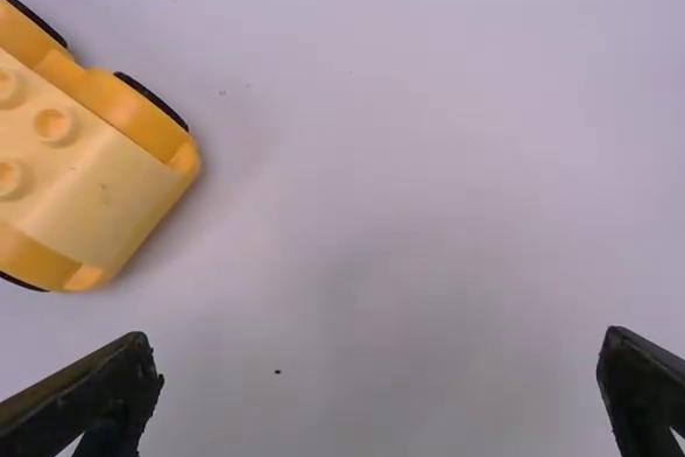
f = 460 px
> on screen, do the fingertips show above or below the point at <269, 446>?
The fingertips appear above the point at <269, 446> in the 2D image.
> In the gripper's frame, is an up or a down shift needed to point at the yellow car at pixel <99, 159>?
Go up.
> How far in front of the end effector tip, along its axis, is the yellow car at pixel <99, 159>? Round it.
Looks like 4 cm.
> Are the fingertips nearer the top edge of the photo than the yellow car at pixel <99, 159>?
No.
